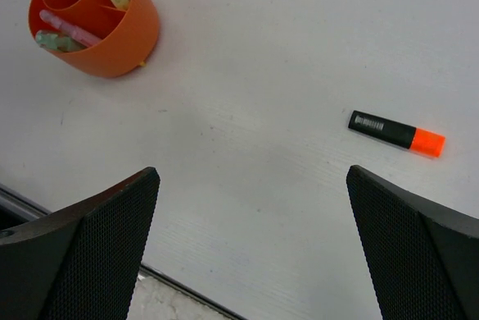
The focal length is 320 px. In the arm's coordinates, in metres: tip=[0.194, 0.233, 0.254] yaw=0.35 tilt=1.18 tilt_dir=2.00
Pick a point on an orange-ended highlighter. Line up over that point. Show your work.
Orange-ended highlighter: at (418, 140)
Where the gripper would land: (294, 204)
Error right in the picture ~ 0.144 m
Error up in the picture ~ 0.067 m
Picture right, in the arm's axes = (cos(yaw), sin(yaw)) = (cos(0.35), sin(0.35)) = (0.939, 0.343)
Picture up, in the arm's axes = (-sin(yaw), cos(yaw)) = (-0.343, 0.939)
Move = error right * picture right + error up * picture up = 0.144 * (0.939, 0.343) + 0.067 * (-0.343, 0.939) = (0.112, 0.112) m
New position = tip + move = (0.194, 0.233) + (0.112, 0.112) = (0.306, 0.345) m
Distance to move = sqrt(0.112**2 + 0.112**2) = 0.158 m
Lined up already (within 0.02 m)? 0.158 >= 0.02, so no
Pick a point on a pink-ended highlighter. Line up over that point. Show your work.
Pink-ended highlighter: at (74, 32)
Where the gripper would land: (294, 204)
Error right in the picture ~ -0.247 m
Error up in the picture ~ 0.196 m
Picture right, in the arm's axes = (cos(yaw), sin(yaw)) = (cos(0.35), sin(0.35)) = (0.939, 0.343)
Picture up, in the arm's axes = (-sin(yaw), cos(yaw)) = (-0.343, 0.939)
Move = error right * picture right + error up * picture up = -0.247 * (0.939, 0.343) + 0.196 * (-0.343, 0.939) = (-0.299, 0.099) m
New position = tip + move = (0.194, 0.233) + (-0.299, 0.099) = (-0.105, 0.332) m
Distance to move = sqrt((-0.299)**2 + 0.099**2) = 0.315 m
Lined up already (within 0.02 m)? 0.315 >= 0.02, so no
